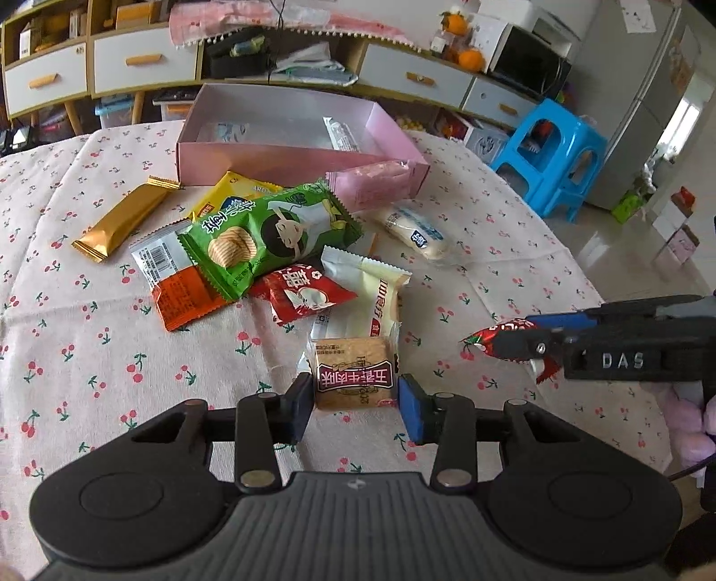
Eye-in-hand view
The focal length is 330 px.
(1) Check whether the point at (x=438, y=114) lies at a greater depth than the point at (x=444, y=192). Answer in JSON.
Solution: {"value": true}
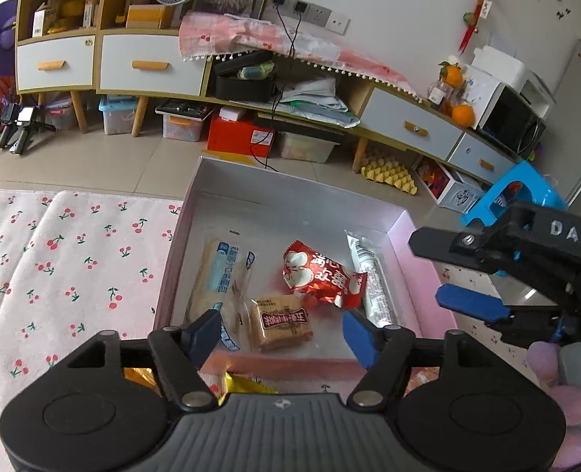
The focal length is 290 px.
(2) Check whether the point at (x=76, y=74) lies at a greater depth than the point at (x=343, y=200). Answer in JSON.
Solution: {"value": true}
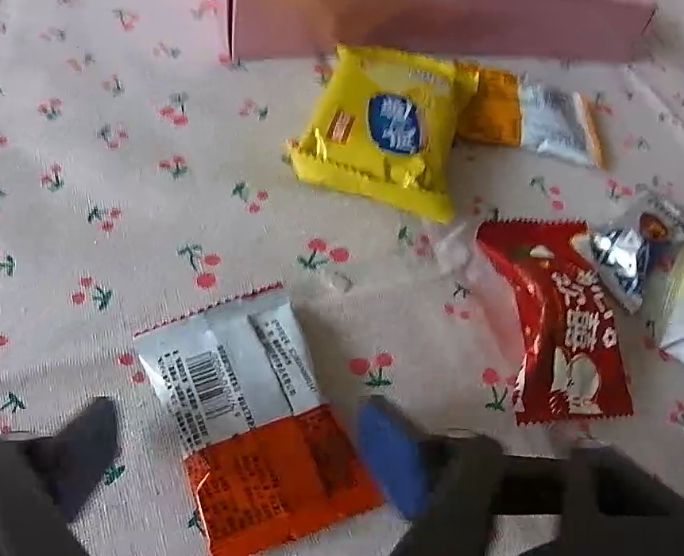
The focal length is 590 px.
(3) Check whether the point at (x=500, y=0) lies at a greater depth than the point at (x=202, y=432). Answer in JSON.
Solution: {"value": true}
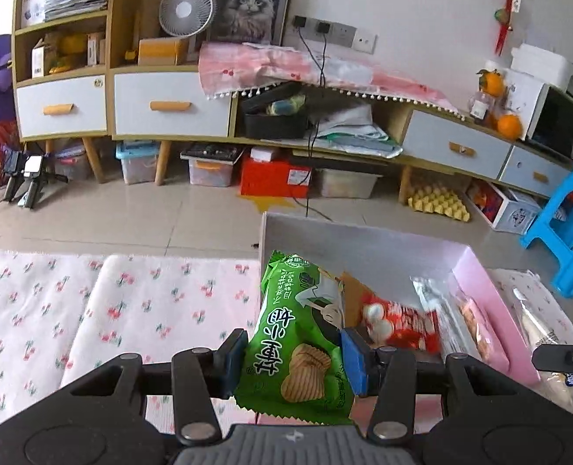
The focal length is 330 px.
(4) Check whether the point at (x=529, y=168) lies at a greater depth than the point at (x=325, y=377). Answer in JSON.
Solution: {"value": true}
